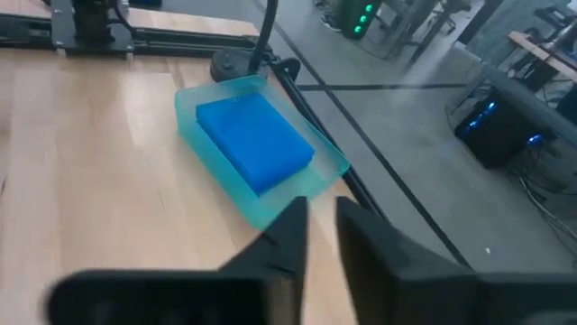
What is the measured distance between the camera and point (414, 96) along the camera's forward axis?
10.161 feet

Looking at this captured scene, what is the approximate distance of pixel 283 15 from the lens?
325.8cm

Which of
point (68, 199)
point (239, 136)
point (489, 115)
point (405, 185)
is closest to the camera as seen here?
point (68, 199)

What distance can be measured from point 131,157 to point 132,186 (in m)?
0.052

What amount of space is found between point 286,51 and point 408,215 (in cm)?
180.2

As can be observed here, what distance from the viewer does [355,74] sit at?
292.7 cm

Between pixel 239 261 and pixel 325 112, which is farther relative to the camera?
pixel 325 112

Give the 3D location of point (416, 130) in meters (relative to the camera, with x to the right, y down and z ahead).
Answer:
(1.181, -0.291, 2.646)

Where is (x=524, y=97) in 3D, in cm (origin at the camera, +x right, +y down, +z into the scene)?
(194.4, -52.8, 236.3)

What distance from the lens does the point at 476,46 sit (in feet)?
13.922

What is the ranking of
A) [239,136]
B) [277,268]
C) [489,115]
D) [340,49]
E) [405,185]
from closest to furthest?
1. [277,268]
2. [239,136]
3. [405,185]
4. [489,115]
5. [340,49]

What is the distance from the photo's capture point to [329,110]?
7.661 ft

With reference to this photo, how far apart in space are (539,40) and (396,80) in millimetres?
1206

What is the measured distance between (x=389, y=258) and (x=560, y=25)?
331.2 centimetres

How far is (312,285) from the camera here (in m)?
0.394

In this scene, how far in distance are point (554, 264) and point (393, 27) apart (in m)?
2.908

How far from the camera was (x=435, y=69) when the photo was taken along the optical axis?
378.2 centimetres

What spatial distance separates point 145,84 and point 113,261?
33.5 centimetres

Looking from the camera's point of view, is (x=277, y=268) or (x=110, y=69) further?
(x=110, y=69)

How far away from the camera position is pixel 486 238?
2.016 metres

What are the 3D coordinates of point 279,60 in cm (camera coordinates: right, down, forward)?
(-2.0, -24.5, 70.3)

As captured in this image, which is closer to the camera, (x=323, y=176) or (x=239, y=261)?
(x=239, y=261)

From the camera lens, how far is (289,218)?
8.3cm
